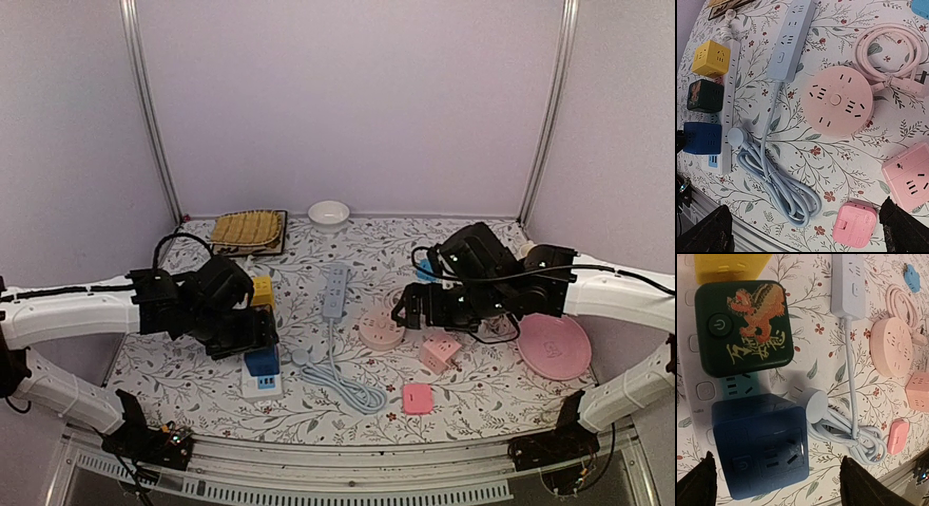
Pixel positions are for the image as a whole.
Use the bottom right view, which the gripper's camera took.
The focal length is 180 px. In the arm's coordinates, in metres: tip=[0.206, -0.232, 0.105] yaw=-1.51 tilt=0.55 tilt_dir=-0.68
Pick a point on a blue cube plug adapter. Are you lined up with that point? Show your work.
Blue cube plug adapter: at (761, 450)
Spot straight below the gripper: (770, 458)
Offset right in the image ≈ -0.006 m
Offset up in the image ≈ 0.007 m
Image right, in the arm's axes = (cos(yaw), sin(yaw)) = (cos(-1.51), sin(-1.51)) = (0.061, -0.998)
Image up, in the arm's axes = (-sin(yaw), cos(yaw)) = (0.998, 0.061)
Move = offset right × image right + offset up × image up = -0.006 × (0.061, -0.998) + 0.007 × (0.998, 0.061) = (0.007, 0.006) m
New position = tip + move = (0.206, -0.232) + (0.007, 0.006) = (0.213, -0.226) m
Length of the move = √(0.007² + 0.006²) = 0.009 m
Lined up (within 0.02 m)? 0.009 < 0.02, so yes
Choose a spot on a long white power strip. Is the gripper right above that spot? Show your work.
Long white power strip: at (690, 375)
Spot straight below the gripper: (770, 458)
Offset right in the image ≈ -0.050 m
Offset up in the image ≈ 0.052 m
Image right, in the arm's axes = (cos(yaw), sin(yaw)) = (cos(-1.51), sin(-1.51)) = (0.061, -0.998)
Image up, in the arm's axes = (-sin(yaw), cos(yaw)) = (0.998, 0.061)
Move = offset right × image right + offset up × image up = -0.050 × (0.061, -0.998) + 0.052 × (0.998, 0.061) = (0.049, 0.053) m
New position = tip + move = (0.206, -0.232) + (0.049, 0.053) = (0.255, -0.179) m
Length of the move = √(0.049² + 0.053²) = 0.072 m
Lined up (within 0.02 m)? 0.072 ≥ 0.02, so no
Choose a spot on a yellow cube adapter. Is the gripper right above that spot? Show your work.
Yellow cube adapter: at (732, 267)
Spot straight below the gripper: (770, 458)
Offset right in the image ≈ -0.021 m
Offset up in the image ≈ 0.138 m
Image right, in the arm's axes = (cos(yaw), sin(yaw)) = (cos(-1.51), sin(-1.51)) = (0.061, -0.998)
Image up, in the arm's axes = (-sin(yaw), cos(yaw)) = (0.998, 0.061)
Move = offset right × image right + offset up × image up = -0.021 × (0.061, -0.998) + 0.138 × (0.998, 0.061) = (0.136, 0.029) m
New position = tip + move = (0.206, -0.232) + (0.136, 0.029) = (0.342, -0.203) m
Length of the move = √(0.136² + 0.029²) = 0.139 m
Lined up (within 0.02 m)? 0.139 ≥ 0.02, so no
